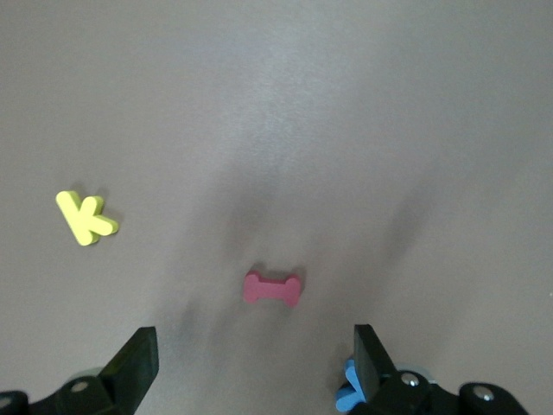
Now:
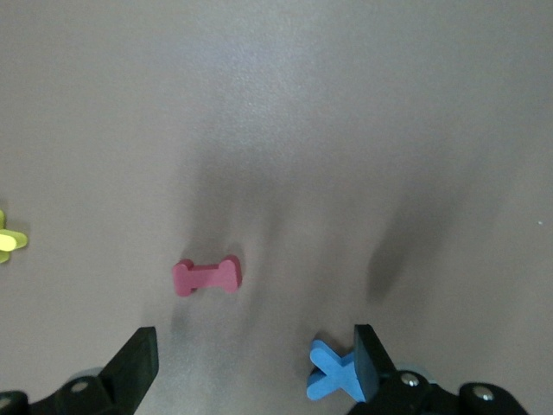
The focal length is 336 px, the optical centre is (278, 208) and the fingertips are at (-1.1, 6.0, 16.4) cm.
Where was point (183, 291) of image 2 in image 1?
[250, 298]
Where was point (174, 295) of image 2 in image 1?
[241, 300]
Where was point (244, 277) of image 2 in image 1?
[302, 294]
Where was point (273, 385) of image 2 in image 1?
[305, 393]
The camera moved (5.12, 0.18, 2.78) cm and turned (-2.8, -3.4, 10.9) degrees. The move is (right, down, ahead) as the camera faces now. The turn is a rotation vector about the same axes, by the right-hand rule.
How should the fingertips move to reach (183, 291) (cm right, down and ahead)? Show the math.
Same point in image 1: (250, 298)
Lens distortion: small
Corrected for the turn = (250, 298) rotated by (2.8, 3.4, -10.9) degrees = (286, 282)
Parallax in x = 286 − 183 = 103 px
Pixels from centre = 286 − 278 = 8 px
Depth = (focal length × move right − pixels from centre × move ahead) ÷ parallax = (336 × 5.12 − 8 × 2.78) ÷ 103 = (1720.32 − 22.24) ÷ 103 = 1698.08 ÷ 103 = 16.5 cm
Right of the camera = (x − centre x) × depth ÷ focal length = (183 − 278) × 16.5 ÷ 336 = -4.7 cm
Down from the camera = (y − centre y) × depth ÷ focal length = (291 − 208) × 16.5 ÷ 336 = 4.1 cm
From the fingertips = (right, down, depth) − fingertips = (-4.7, 4.1, 16.5) − (-1.1, 6.0, 16.4) = (-3.6, -1.9, 0.1) cm
If I closed now, would that point be between the fingertips? no
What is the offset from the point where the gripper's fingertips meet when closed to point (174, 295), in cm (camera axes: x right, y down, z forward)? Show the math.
Same point in image 1: (241, 300)
Lens distortion: small
Corrected for the turn = (241, 300) rotated by (2.8, 3.4, -10.9) degrees = (277, 286)
Parallax in x = 277 − 174 = 103 px
Pixels from centre = 277 − 278 = -1 px
Depth = (focal length × move right − pixels from centre × move ahead) ÷ parallax = (336 × 5.12 − (-1) × 2.78) ÷ 103 = (1720.32 − (-2.78)) ÷ 103 = 1723.1 ÷ 103 = 16.7 cm
Right of the camera = (x − centre x) × depth ÷ focal length = (174 − 278) × 16.7 ÷ 336 = -5.2 cm
Down from the camera = (y − centre y) × depth ÷ focal length = (295 − 208) × 16.7 ÷ 336 = 4.3 cm
From the fingertips = (right, down, depth) − fingertips = (-5.2, 4.3, 16.7) − (-1.1, 6.0, 16.4) = (-4.1, -1.7, 0.3) cm
If I closed now, would that point be between the fingertips? maybe
